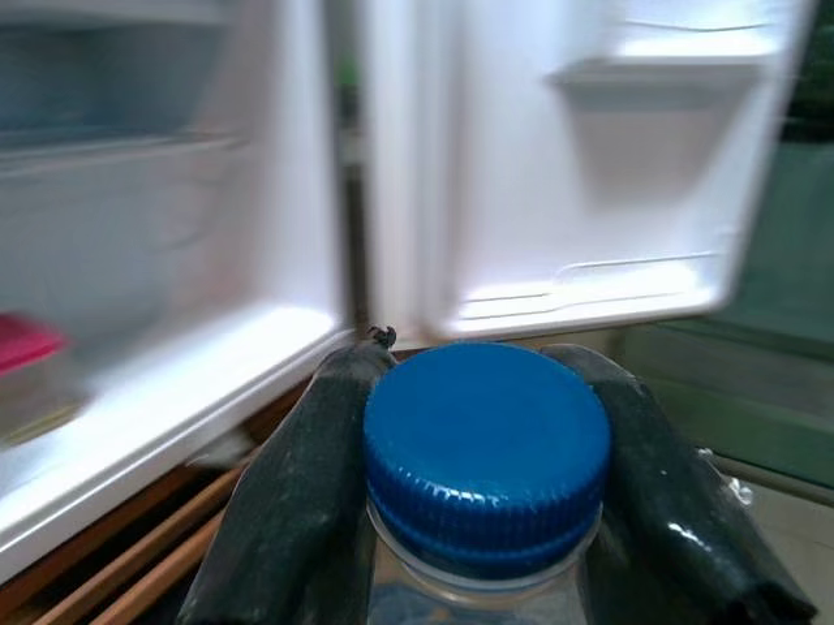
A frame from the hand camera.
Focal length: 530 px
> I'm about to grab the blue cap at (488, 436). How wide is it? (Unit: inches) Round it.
1
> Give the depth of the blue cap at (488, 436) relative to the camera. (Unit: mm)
63
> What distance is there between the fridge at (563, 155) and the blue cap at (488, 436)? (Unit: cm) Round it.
47
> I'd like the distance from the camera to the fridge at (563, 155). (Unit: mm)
490
